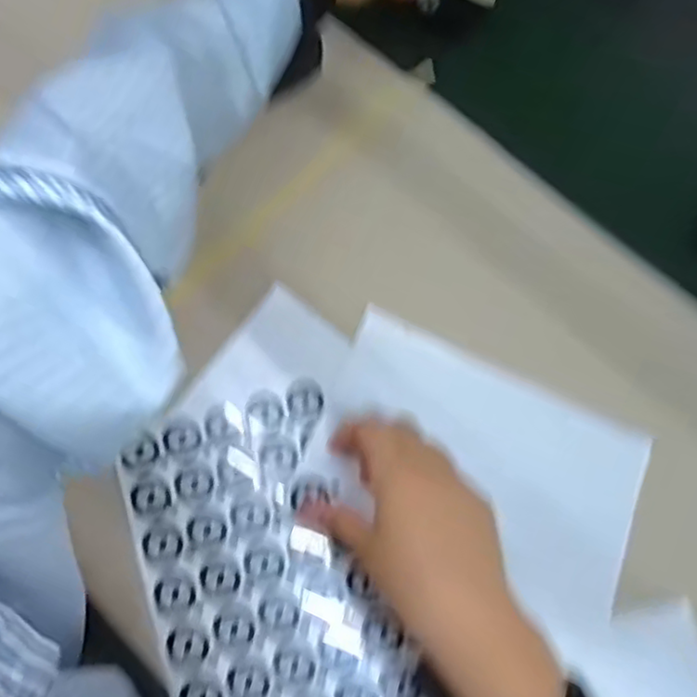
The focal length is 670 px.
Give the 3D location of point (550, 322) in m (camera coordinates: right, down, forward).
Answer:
(0.127, -0.018, 0.456)

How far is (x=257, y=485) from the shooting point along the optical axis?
14.77 inches

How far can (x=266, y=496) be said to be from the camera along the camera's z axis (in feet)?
1.227

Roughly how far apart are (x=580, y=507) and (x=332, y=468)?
0.142m

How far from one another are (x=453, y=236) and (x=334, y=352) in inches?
4.99

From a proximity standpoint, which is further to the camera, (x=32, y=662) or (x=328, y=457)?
(x=328, y=457)

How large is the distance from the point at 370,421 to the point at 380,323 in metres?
0.072

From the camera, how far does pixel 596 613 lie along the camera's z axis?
1.292 ft

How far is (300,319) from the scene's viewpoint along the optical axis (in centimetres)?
40.0

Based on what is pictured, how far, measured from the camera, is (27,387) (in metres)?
0.185

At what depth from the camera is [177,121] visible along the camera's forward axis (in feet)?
0.860

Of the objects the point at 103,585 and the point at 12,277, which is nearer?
the point at 12,277

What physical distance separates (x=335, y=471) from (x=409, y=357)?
0.272 ft

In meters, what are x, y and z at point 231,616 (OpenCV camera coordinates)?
(-0.062, 0.138, 0.355)

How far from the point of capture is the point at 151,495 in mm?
362

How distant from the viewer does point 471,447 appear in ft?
1.354

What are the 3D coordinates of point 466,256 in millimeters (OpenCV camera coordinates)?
(76, -63, 464)

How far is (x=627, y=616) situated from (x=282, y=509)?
193 millimetres

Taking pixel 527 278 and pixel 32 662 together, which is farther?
pixel 527 278

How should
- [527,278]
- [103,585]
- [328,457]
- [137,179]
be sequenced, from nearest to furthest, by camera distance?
[137,179]
[103,585]
[328,457]
[527,278]

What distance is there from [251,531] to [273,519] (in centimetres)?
1.3

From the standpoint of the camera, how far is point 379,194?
45.4 cm

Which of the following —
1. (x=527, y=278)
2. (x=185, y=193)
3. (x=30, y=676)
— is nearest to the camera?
(x=30, y=676)
